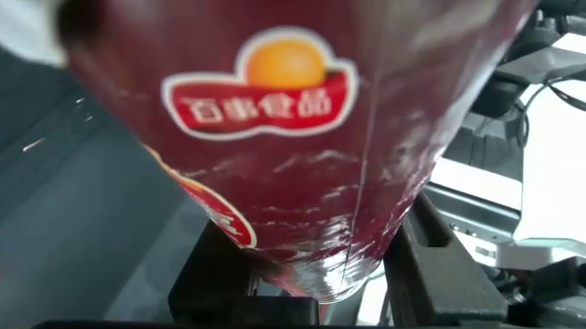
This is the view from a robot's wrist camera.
<question>Which is nearest the camera out of point <519, 296> and point <392, 190>? Answer in a sentence.</question>
<answer>The nearer to the camera, of point <519, 296> and point <392, 190>, is point <392, 190>.</answer>
<question>I want to know how far point <392, 190> is from point <519, 296>. Give it in millimetres. Answer in a sentence.</question>
<answer>Measured in 3D, the distance from point <392, 190> to point <519, 296> is 404 mm.</answer>
<question>Which is the closer of the two, point <557, 217> or point <86, 155>? Answer in a sentence.</question>
<answer>From the camera's viewpoint, the closer of point <557, 217> and point <86, 155> is point <86, 155>.</answer>
<question>Distance, point <475, 201> to point <501, 217>, in millimetres? Answer in a sentence.</question>
<answer>From point <475, 201> to point <501, 217> it is 38 mm.</answer>
